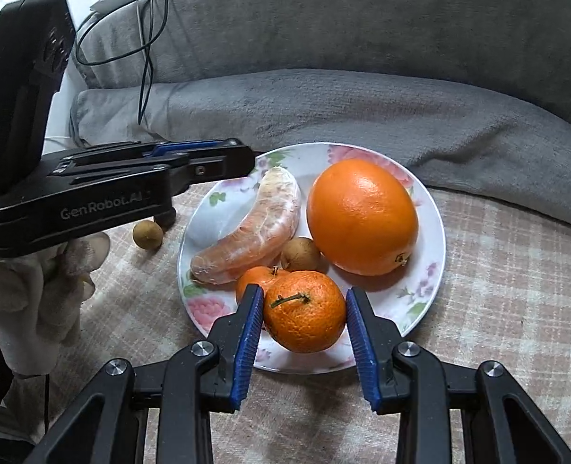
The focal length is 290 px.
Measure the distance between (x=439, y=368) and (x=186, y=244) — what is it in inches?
7.21

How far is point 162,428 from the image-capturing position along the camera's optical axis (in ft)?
0.166

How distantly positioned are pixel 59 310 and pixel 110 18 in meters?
0.398

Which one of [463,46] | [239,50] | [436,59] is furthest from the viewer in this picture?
[239,50]

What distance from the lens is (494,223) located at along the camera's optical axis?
19.2cm

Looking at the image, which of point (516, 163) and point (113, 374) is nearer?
point (113, 374)

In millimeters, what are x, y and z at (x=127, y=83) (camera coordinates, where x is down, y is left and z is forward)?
(-235, 259, 376)

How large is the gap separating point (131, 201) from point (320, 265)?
0.416 feet

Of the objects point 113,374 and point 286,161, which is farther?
point 286,161

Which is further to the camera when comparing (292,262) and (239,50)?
(239,50)

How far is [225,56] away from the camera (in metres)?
0.275

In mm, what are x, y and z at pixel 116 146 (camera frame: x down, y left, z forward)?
(-54, 111, 161)

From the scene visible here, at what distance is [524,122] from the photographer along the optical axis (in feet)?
0.524

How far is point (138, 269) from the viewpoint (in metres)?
0.245

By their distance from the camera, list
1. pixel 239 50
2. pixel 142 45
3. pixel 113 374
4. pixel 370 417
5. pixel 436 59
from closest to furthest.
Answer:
pixel 113 374
pixel 370 417
pixel 436 59
pixel 239 50
pixel 142 45

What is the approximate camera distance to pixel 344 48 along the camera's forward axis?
8.61 inches

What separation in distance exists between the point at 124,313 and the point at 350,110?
26.6 cm

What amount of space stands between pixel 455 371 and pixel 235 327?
0.072 m

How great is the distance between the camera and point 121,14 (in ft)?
0.864

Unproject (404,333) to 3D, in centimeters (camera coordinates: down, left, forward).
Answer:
(5.3, -6.1, 13.6)

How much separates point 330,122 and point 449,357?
0.699ft

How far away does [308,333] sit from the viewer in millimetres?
110

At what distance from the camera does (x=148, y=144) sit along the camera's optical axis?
0.169 metres
